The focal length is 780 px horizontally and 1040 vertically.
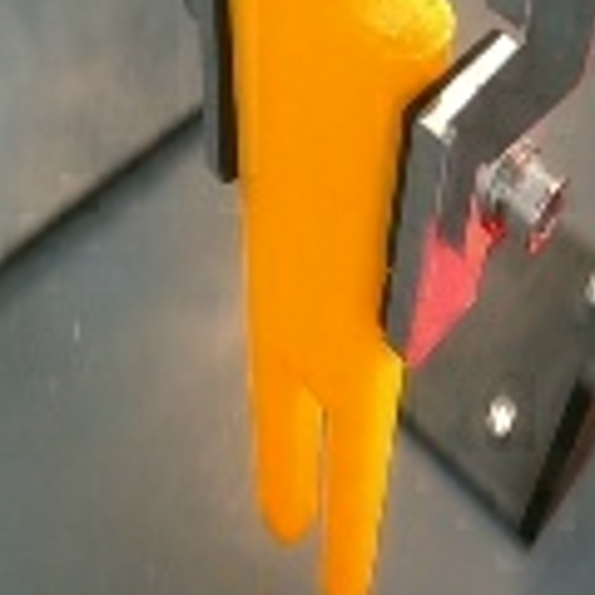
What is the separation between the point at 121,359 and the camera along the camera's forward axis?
327 millimetres

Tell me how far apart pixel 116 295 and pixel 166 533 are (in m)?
0.10

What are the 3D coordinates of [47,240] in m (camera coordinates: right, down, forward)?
(-0.116, -0.020, 0.360)

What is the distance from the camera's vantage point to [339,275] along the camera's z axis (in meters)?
0.15

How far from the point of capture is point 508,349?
1.083 ft

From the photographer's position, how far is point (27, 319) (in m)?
0.34

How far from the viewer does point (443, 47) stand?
11.2 centimetres

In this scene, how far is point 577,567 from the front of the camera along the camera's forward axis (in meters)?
0.29

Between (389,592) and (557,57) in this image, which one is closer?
(557,57)

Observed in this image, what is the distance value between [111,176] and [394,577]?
196mm

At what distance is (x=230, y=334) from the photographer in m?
0.34

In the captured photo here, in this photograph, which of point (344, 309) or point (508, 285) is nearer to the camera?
point (344, 309)

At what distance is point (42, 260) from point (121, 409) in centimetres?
7.7

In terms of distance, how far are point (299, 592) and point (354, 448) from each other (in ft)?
0.37

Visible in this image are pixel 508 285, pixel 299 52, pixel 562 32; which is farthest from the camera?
pixel 508 285

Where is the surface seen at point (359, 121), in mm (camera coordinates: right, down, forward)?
(10, -20, 123)

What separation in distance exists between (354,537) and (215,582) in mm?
96

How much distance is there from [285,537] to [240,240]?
0.16m

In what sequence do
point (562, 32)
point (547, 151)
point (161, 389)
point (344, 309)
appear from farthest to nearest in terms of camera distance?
point (547, 151) → point (161, 389) → point (344, 309) → point (562, 32)

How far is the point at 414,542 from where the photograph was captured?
288mm

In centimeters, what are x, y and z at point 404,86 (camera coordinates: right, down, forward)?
(1.5, -2.3, 11.4)

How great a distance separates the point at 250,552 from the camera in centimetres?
28.3

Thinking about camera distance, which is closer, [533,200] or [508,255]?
[533,200]
